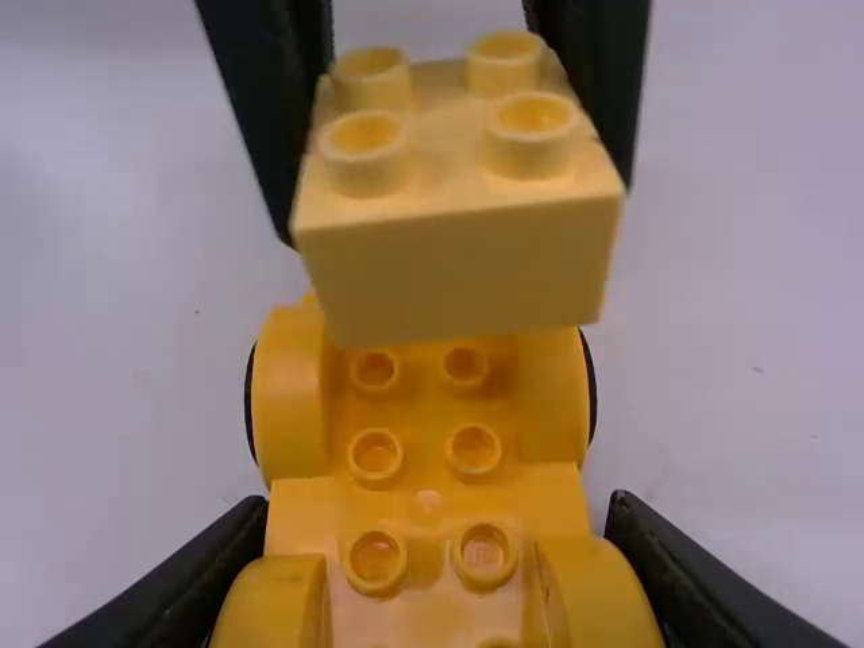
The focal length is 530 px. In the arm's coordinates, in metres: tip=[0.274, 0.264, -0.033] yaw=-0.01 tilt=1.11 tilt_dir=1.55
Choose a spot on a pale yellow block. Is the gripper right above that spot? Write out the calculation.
Pale yellow block: pixel (452, 270)
Spot straight below the gripper: (437, 524)
Offset right in the image ≈ 0.000 m
Offset up in the image ≈ 0.008 m
Image right, in the arm's axes = (cos(yaw), sin(yaw)) = (cos(-0.01), sin(-0.01)) = (1.000, -0.010)
Image up, in the arm's axes = (-sin(yaw), cos(yaw)) = (0.010, 1.000)
Move = offset right × image right + offset up × image up = 0.000 × (1.000, -0.010) + 0.008 × (0.010, 1.000) = (0.000, 0.008) m
Target = tip + move = (0.274, 0.264) + (0.000, 0.008) = (0.274, 0.272) m
Distance to move = √(0.000² + 0.008²) = 0.008 m
Lined up (within 0.02 m)? 0.008 < 0.02, so yes
